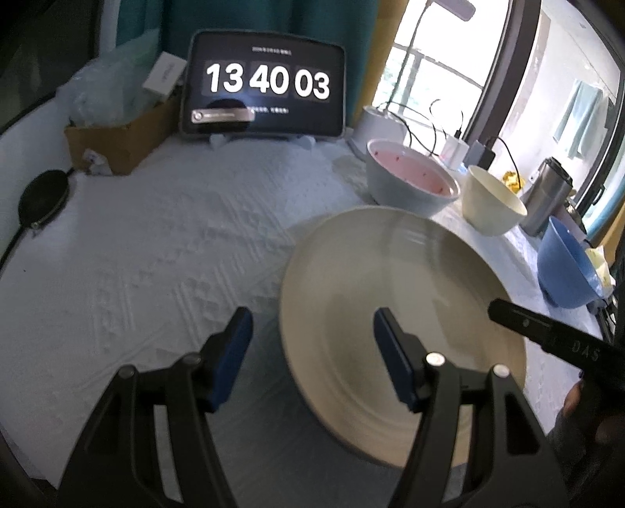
In this photo, of point (335,107) and point (426,96), the more distant one is point (426,96).
Of point (190,270) and point (113,334), the camera is farther from point (190,270).
Point (336,349) appears at a camera distance of thirteen centimetres.
Point (199,64) sits twenty-three centimetres from the camera.
The z-distance from the camera to point (372,360) is thirteen centimetres.
